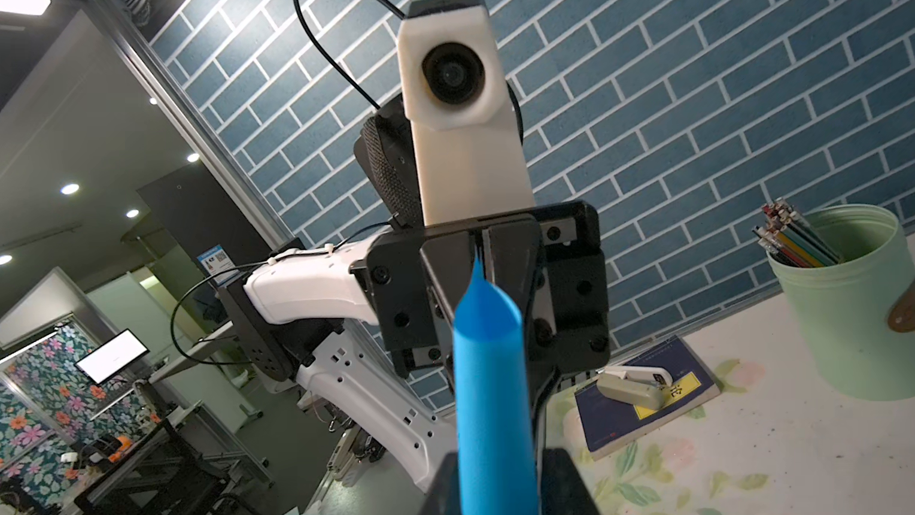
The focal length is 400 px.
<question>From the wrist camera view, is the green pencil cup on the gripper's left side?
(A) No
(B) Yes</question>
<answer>(A)</answer>
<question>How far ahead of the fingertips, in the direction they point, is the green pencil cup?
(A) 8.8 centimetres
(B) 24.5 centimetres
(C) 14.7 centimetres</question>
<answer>(B)</answer>
